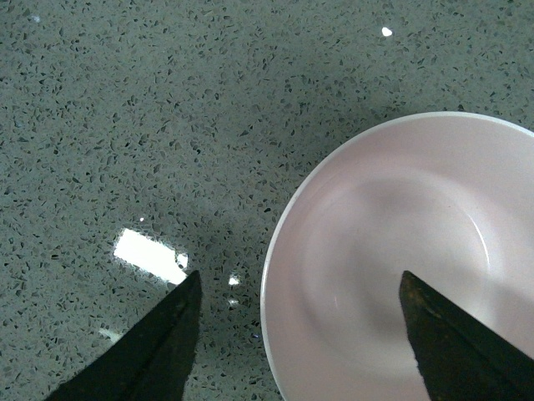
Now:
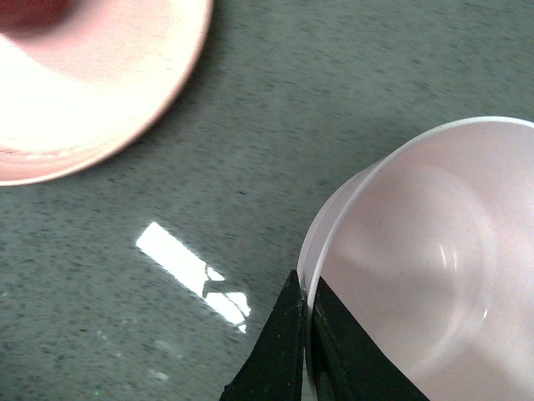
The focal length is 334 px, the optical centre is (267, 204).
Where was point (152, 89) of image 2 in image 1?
out of view
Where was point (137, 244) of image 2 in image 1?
out of view
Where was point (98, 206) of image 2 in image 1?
out of view
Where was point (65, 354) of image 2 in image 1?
out of view
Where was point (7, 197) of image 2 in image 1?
out of view
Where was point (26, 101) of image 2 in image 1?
out of view
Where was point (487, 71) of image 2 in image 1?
out of view
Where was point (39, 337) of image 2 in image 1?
out of view
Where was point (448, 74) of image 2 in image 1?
out of view
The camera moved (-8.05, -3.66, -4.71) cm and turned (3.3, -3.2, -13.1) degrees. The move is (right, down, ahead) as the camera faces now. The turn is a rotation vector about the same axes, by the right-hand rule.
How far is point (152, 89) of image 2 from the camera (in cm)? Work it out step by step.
Match in image 1: out of view, so can't triangulate
Depth by eye ≈ 19.4 cm
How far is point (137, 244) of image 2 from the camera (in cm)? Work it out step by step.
Match in image 1: out of view, so can't triangulate
Depth by eye ≈ 19.5 cm
